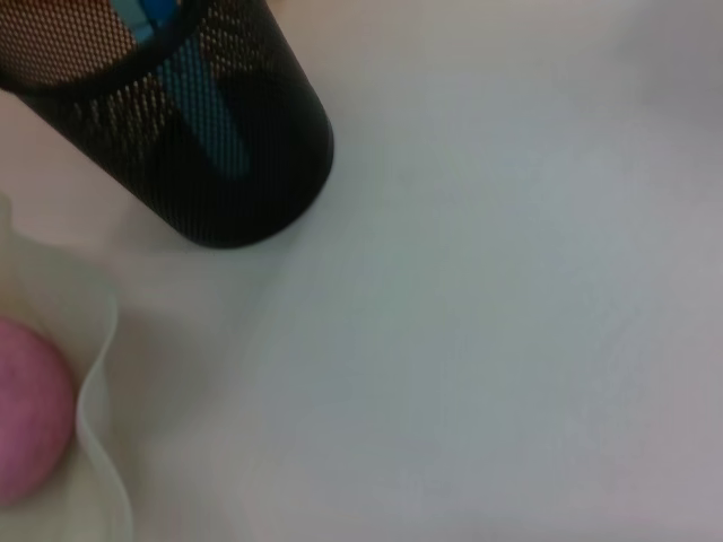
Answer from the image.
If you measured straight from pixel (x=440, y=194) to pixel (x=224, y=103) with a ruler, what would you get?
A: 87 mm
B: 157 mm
A
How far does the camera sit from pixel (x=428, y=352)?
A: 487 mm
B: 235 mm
B
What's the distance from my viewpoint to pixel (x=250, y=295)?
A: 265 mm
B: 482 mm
A
